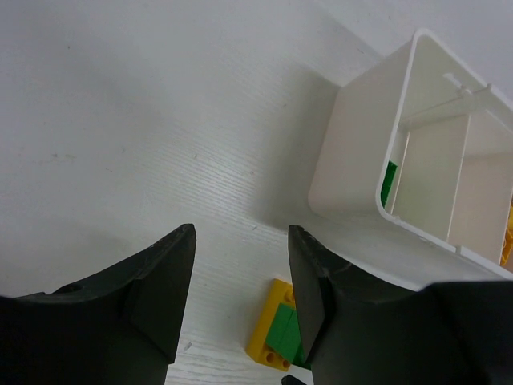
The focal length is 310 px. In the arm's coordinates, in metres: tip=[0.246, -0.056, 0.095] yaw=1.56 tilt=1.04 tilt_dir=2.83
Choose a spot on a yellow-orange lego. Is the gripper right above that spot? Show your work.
Yellow-orange lego: pixel (280, 294)
Spot straight below the gripper: (194, 227)
Error right in the image: about 0.066 m
Error up in the image: about -0.053 m
Image right, in the arm's axes = (cos(yaw), sin(yaw)) = (cos(1.56), sin(1.56)) = (0.011, 1.000)
Image up, in the arm's axes = (-sin(yaw), cos(yaw)) = (-1.000, 0.011)
Move = error right * image right + error up * image up = 0.066 * (0.011, 1.000) + (-0.053) * (-1.000, 0.011) = (0.054, 0.065) m
New position = tip + move = (0.246, -0.056) + (0.054, 0.065) = (0.300, 0.009) m
Length of the move = sqrt(0.054^2 + 0.065^2) = 0.085 m
Lined up (within 0.02 m)? 0.085 >= 0.02, so no
